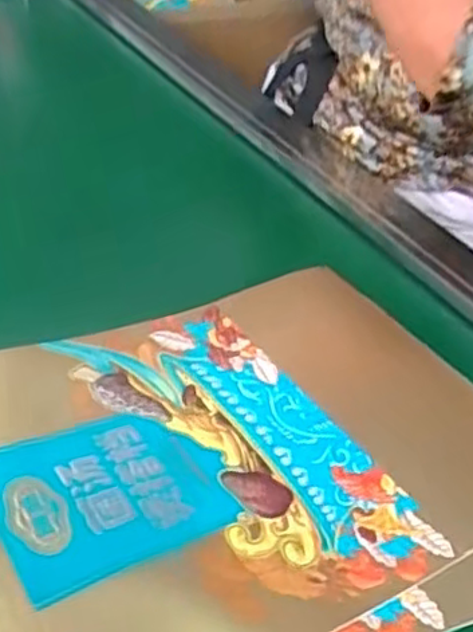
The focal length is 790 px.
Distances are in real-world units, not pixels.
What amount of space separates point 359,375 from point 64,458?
0.256 meters

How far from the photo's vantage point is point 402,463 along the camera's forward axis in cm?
58.5

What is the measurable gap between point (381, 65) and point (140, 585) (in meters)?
0.676

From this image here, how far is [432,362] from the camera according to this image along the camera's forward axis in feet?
2.119

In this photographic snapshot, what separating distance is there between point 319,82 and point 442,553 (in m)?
0.663

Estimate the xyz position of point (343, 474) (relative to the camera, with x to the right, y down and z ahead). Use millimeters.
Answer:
(76, 114, 567)

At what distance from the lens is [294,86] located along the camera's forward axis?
3.494 ft

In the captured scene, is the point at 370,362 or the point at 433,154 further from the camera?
the point at 433,154

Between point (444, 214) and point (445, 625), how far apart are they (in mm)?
592

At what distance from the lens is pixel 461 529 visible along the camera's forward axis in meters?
0.537

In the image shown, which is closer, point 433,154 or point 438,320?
point 438,320

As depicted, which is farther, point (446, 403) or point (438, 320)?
point (438, 320)

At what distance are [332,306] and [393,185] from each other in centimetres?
33.0

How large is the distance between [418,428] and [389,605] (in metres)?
0.158

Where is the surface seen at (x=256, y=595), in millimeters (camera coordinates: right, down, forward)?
(13, 169, 465)

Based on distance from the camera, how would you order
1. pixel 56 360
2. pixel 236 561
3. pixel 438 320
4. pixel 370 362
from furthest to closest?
pixel 438 320
pixel 370 362
pixel 56 360
pixel 236 561

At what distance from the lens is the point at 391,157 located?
962mm

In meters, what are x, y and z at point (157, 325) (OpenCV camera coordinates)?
(-0.066, 0.010, 0.662)

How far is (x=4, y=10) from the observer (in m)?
1.455

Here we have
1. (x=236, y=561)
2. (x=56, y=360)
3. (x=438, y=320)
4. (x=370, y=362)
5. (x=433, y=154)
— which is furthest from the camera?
(x=433, y=154)

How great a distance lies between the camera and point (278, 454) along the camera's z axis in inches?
22.38

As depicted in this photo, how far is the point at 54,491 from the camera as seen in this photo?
1.588 ft

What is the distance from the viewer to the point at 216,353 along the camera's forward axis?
2.124 feet
